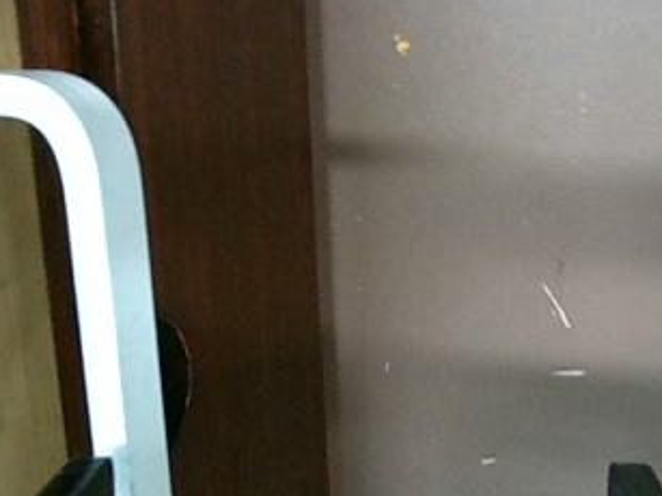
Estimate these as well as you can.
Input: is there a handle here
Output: yes
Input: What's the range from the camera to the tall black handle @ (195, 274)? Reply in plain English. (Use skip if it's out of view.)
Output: skip
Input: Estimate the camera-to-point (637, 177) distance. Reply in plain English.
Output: 257 millimeters, roughly.
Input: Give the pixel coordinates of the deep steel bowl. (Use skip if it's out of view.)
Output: skip
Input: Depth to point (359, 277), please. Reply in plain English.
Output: Somewhere near 307 millimeters.
